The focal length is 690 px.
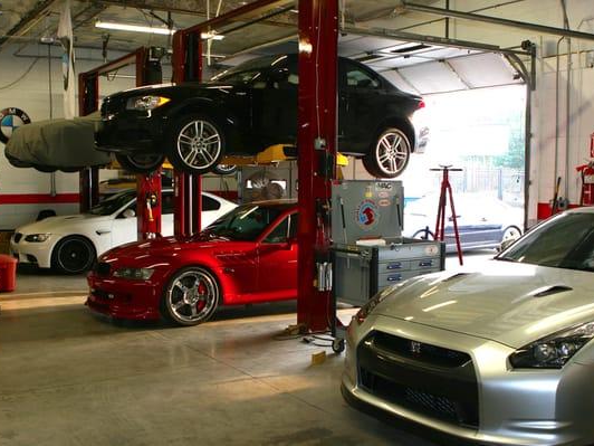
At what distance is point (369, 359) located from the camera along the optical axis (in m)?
3.65

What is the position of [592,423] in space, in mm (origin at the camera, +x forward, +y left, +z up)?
(3073, -1309, -887)

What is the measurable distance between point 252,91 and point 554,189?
6510 mm

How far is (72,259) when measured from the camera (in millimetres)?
10986

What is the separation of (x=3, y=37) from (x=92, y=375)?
10099mm

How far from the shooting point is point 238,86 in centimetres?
735

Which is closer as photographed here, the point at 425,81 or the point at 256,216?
the point at 256,216

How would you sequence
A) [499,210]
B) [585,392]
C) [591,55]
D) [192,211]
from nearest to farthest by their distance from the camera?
[585,392], [192,211], [591,55], [499,210]

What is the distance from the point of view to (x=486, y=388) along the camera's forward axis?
3091 mm

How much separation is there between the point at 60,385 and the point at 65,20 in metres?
5.58

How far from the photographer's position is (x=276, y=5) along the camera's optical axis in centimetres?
713

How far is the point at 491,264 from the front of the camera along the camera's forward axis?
4490 millimetres

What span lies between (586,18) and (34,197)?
37.2 ft

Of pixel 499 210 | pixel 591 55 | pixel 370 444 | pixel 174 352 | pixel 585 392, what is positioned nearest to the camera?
pixel 585 392

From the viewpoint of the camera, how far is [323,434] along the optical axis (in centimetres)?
405

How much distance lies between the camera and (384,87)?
313 inches

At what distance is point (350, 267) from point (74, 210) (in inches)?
427

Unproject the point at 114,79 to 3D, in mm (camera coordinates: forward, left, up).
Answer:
(15788, 4217, 3301)

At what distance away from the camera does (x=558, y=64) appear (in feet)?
37.7

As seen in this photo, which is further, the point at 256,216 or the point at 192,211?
the point at 192,211

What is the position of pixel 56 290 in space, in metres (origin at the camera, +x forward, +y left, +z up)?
(9.51, 3.36, -0.93)

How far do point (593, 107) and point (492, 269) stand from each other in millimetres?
7939

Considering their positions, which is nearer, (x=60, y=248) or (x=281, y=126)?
(x=281, y=126)
